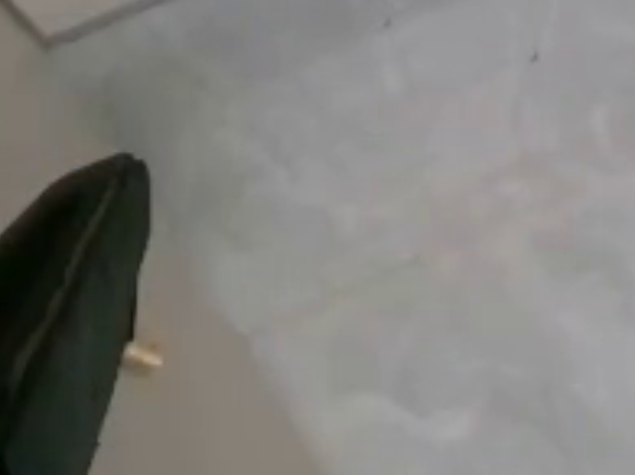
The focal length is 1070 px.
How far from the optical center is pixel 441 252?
819mm

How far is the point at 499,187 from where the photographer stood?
825 millimetres

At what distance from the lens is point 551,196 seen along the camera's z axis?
0.82m

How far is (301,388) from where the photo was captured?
0.81 metres

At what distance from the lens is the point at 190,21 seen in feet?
2.94

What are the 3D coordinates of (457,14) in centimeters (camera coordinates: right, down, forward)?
(11.8, -18.3, 86.5)

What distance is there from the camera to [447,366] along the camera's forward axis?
0.80 meters

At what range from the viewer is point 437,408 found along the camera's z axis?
0.79 m

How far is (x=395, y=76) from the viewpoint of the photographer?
859 mm

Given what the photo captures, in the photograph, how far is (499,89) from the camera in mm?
845
